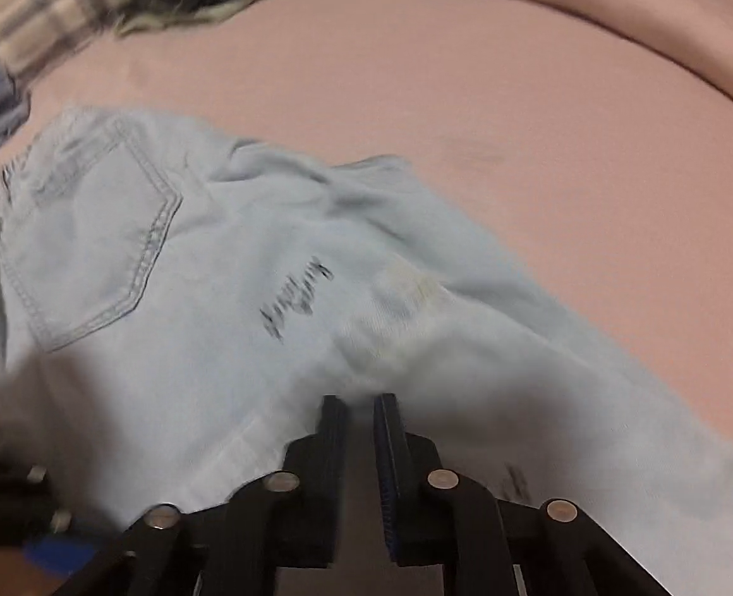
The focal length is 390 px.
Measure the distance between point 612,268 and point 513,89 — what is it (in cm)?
14.5

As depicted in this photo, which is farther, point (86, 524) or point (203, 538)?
point (86, 524)

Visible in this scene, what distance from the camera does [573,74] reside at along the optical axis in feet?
0.769

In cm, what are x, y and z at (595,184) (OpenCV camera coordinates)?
(12.3, -6.1, 17.8)

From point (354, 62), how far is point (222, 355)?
0.229 metres

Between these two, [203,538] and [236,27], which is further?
[236,27]

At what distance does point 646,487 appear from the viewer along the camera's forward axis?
0.332 ft

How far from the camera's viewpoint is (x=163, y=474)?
0.398 ft

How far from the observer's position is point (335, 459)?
0.087 meters

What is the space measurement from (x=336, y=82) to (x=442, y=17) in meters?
0.155

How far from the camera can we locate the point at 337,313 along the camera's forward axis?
0.454ft

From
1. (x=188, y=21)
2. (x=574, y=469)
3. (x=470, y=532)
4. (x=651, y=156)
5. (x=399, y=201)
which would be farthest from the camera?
(x=188, y=21)

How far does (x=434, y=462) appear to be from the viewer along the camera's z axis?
8.7 cm

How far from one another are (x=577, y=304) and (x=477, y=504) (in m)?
0.110

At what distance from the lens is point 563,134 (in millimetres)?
199

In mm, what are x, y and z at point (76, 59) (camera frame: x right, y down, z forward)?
(-441, -370, 388)

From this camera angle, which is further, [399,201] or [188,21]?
[188,21]

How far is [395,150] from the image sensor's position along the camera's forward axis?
197 millimetres

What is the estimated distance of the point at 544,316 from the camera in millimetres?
133

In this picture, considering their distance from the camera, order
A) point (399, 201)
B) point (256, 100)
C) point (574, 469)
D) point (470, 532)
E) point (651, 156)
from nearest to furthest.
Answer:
point (470, 532) → point (574, 469) → point (399, 201) → point (651, 156) → point (256, 100)

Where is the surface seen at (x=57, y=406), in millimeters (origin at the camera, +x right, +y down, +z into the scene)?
(-142, 50, 134)

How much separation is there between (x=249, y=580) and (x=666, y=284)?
0.197m

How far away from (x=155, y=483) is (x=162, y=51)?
418 mm
